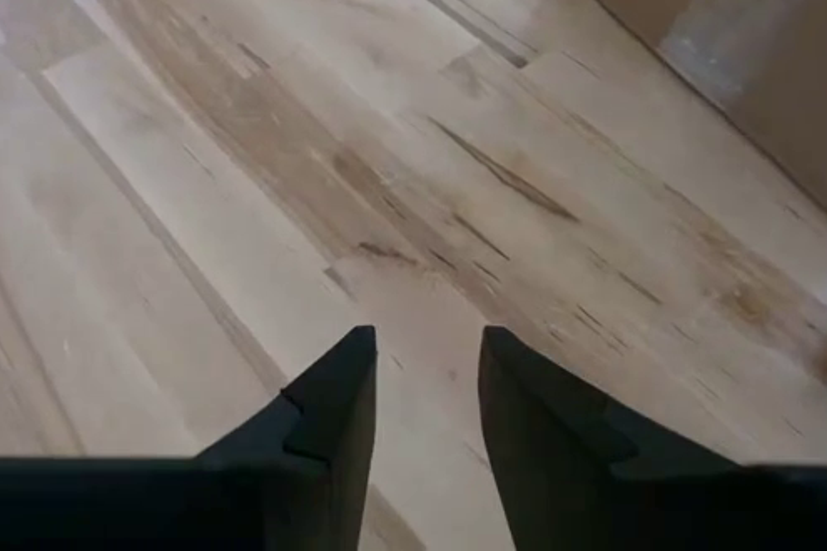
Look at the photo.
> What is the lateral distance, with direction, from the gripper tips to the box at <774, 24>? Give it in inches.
7.5 in to the right.
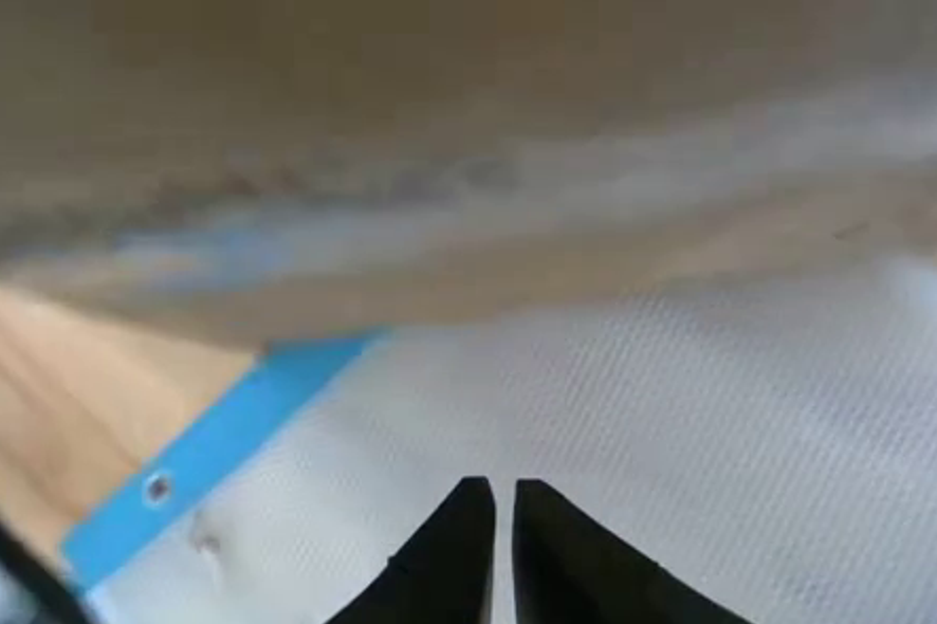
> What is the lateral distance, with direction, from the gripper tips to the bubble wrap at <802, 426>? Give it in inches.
4.6 in to the right.
